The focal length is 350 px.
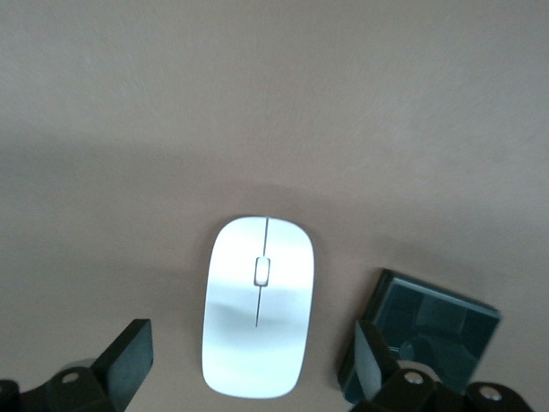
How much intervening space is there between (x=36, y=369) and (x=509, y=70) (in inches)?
12.51

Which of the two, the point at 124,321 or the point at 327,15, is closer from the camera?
the point at 327,15

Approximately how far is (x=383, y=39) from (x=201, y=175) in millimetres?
120

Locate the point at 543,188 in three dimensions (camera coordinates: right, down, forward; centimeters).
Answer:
(15.1, -1.0, 19.3)

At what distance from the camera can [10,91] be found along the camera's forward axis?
18.2 centimetres

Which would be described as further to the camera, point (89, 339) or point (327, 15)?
point (89, 339)

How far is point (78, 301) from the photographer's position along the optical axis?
0.20 metres

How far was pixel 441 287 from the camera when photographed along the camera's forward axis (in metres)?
0.20

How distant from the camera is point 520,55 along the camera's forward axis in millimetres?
183

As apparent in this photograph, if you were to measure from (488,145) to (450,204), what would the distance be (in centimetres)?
3.8

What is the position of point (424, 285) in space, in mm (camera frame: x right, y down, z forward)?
(83, 44, 190)

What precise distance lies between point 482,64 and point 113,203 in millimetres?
213

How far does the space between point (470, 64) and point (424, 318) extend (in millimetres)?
138

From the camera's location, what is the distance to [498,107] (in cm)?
18.7

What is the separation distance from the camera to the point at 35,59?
18.0cm

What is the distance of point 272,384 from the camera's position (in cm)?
18.6

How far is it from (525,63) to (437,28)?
0.05m

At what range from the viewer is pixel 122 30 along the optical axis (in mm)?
179

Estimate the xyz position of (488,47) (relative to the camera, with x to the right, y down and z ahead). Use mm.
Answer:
(113, -84, 183)

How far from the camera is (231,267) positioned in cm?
17.7

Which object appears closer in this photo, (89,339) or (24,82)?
(24,82)
